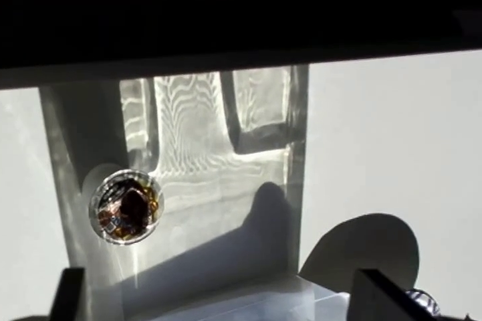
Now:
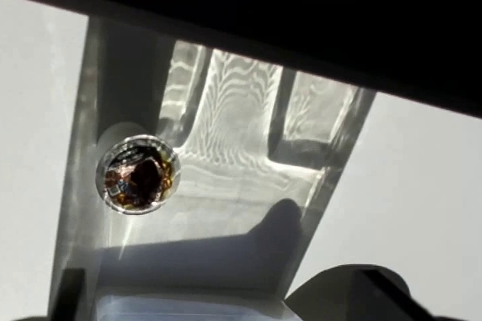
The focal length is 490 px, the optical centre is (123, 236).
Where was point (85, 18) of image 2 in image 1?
[35, 89]
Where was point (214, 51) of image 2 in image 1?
[155, 79]
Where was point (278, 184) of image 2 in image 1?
[253, 172]
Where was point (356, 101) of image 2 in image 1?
[294, 78]
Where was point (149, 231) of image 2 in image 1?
[154, 253]
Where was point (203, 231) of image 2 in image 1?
[202, 236]
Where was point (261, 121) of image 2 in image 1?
[218, 123]
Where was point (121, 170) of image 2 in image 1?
[110, 208]
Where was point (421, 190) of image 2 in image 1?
[383, 133]
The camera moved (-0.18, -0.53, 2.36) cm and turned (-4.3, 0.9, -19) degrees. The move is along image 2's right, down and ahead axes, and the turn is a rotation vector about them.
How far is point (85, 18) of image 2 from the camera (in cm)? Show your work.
Match in image 1: (35, 89)
Lens distortion: small
Without the rotation = (35, 89) rotated by (4.3, -0.9, 19) degrees = (85, 25)
Shift in y = 25 - 18 = 7 px, too small to triangulate
Depth ≈ 27.4 cm
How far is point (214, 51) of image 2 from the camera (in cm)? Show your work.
Match in image 1: (155, 79)
Lens distortion: small
Without the rotation = (155, 79) rotated by (4.3, -0.9, 19) degrees = (205, 57)
Shift in x = 205 - 214 = -9 px, too small to triangulate
Depth ≈ 29.6 cm
